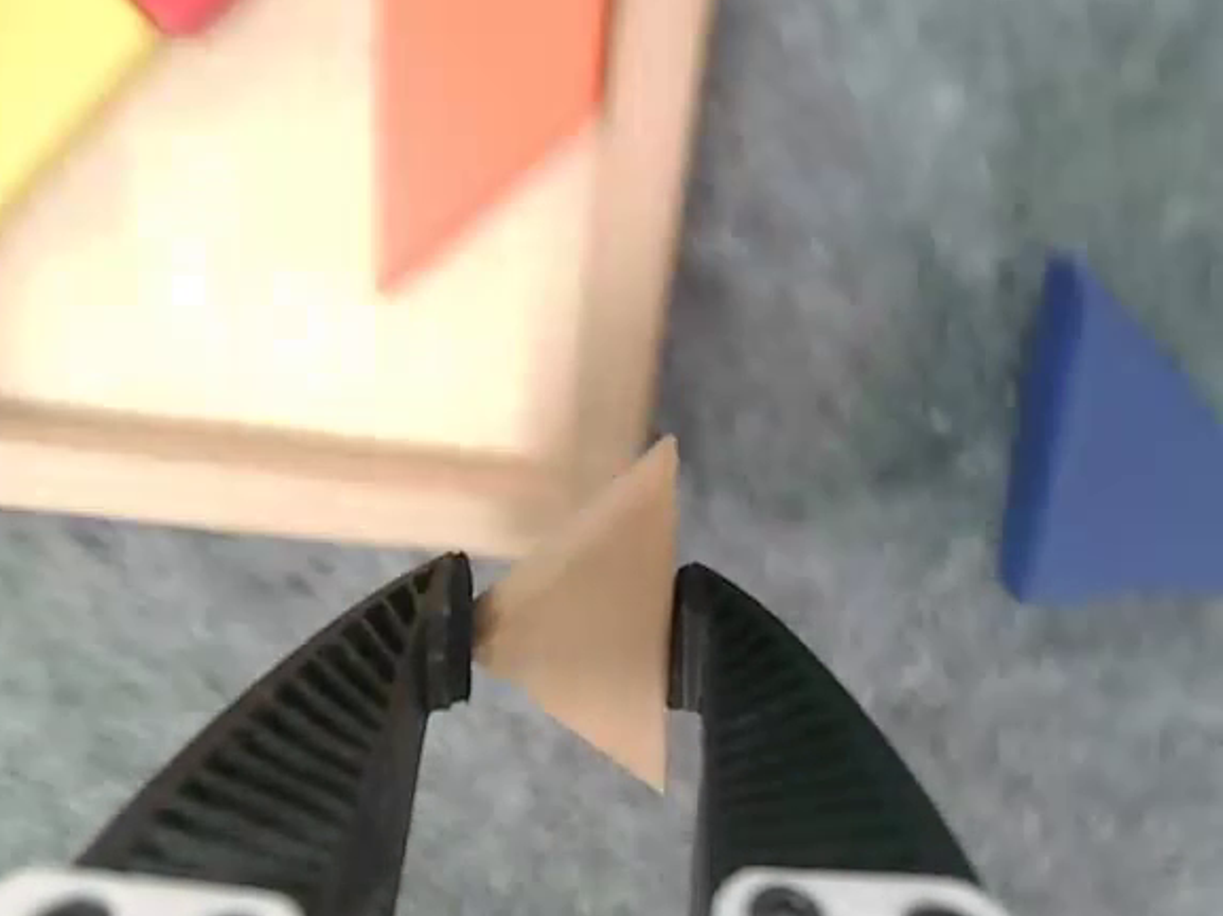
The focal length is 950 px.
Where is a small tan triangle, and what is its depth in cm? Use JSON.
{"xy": [588, 622], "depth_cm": 11.7}
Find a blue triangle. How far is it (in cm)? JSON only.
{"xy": [1107, 463], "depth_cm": 12.9}
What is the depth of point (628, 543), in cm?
11.1
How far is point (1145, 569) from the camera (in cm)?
13.5
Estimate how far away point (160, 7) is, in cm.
10.9
